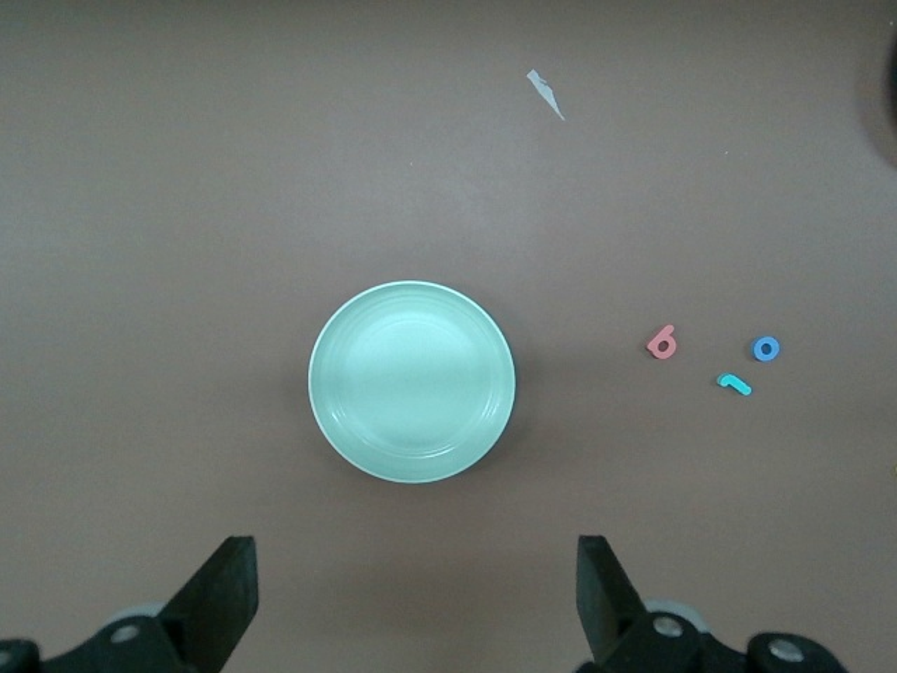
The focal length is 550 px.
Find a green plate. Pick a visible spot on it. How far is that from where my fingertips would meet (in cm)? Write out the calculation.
Where the fingertips would meet: at (418, 548), depth: about 16.4 cm
Green plate: at (412, 365), depth: about 54.1 cm
Forward = object depth - fingertip depth = 54.1 - 16.4 = 37.7 cm
Right of the fingertips: about -2.9 cm
Down from the fingertips: about -4.0 cm
Distance = sqrt(forward^2 + right^2 + down^2) = sqrt(37.7^2 + (-2.9)^2 + (-4.0)^2) = 38.0 cm
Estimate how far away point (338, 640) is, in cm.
58.3
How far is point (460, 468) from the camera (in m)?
0.53
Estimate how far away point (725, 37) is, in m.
0.50
